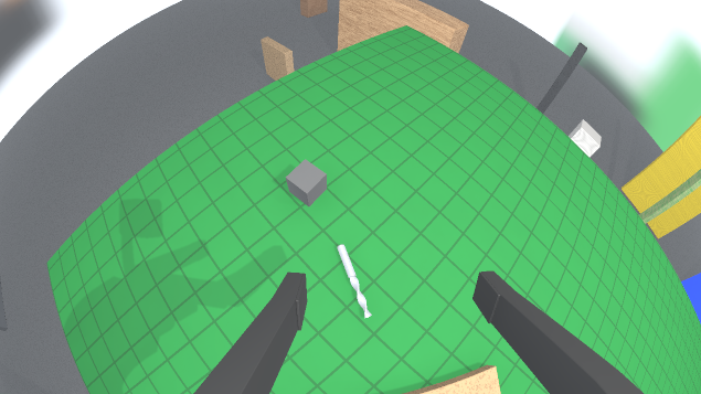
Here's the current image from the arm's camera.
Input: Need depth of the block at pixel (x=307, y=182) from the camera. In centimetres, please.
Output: 30.3 centimetres from the camera.
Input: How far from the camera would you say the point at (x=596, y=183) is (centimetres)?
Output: Around 38.6 centimetres.
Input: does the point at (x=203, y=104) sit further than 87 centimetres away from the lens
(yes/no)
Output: yes
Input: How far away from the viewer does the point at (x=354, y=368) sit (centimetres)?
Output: Approximately 24.2 centimetres.
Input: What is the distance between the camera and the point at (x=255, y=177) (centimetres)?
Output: Roughly 34.1 centimetres.
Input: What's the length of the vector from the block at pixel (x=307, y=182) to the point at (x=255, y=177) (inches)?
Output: About 3.4 inches.
